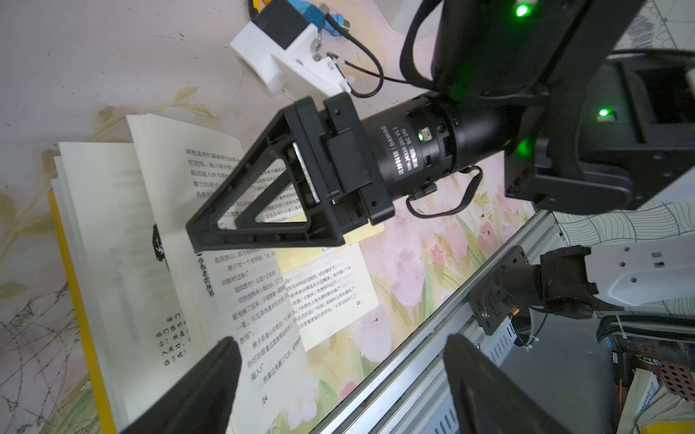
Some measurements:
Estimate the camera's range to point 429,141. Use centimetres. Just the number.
14.1
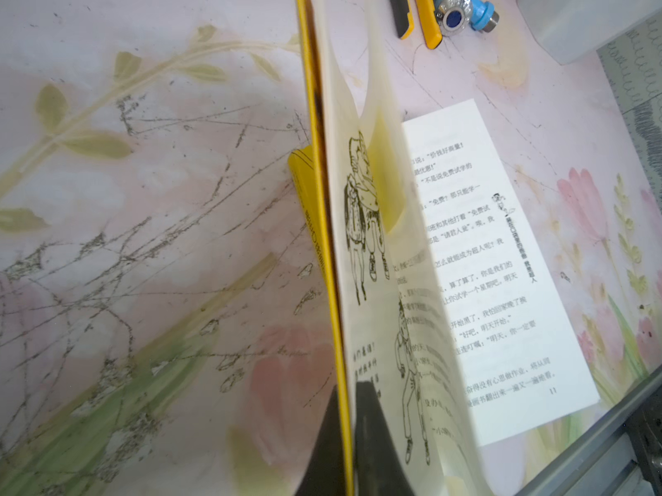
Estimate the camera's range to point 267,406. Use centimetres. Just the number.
16.3
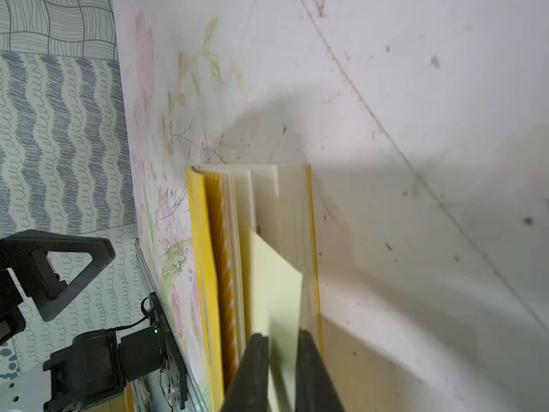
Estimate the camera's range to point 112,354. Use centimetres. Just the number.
44.7
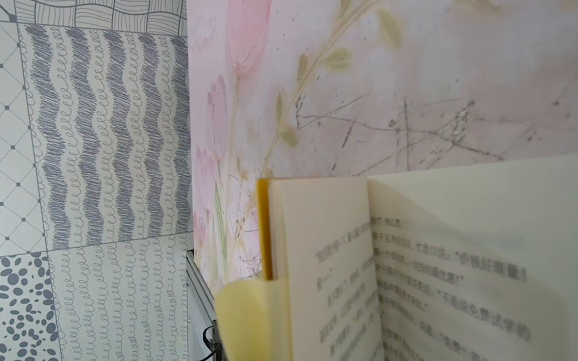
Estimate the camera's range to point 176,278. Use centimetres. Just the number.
70.4
